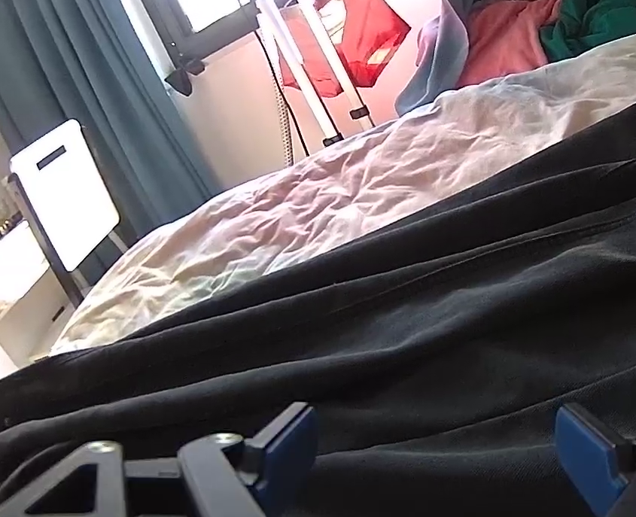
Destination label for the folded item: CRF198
**Question:** How much distance separates the camera from the spot at (41, 284) in meters? Return JSON.
**Answer:** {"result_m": 2.07}

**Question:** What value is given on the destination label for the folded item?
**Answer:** The destination label gives the value CRF198.

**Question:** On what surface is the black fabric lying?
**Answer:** A bed with a wrinkled sheet

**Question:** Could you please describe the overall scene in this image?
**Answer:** The photograph shows a tilted view of a room in which black fabric lies across a bed with a wrinkled, pale multicoloured sheet. Behind the bed are a blue-grey curtain, a white chair, part of a window and several colourful cloth items. The blue-tipped jaws of a gripper are visible at the bottom edge.

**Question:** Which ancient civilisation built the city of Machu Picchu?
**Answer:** Machu Picchu was built by the Inca civilisation.

**Question:** Distance of the red garment at (351, 32) from the lens in meters? Return JSON.
**Answer:** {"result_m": 1.43}

**Question:** distance from camera to the spot at (518, 410) in meters? Return JSON.
**Answer:** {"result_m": 0.27}

**Question:** Which one is farther, camera-wise: the spot at (615, 269) or the white chair at (65, 189)? Return JSON.
**Answer:** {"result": "white chair at (65, 189)"}

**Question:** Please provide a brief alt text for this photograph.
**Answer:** A tilted view from a gripper shows dark fabric spread across a bed in a room.

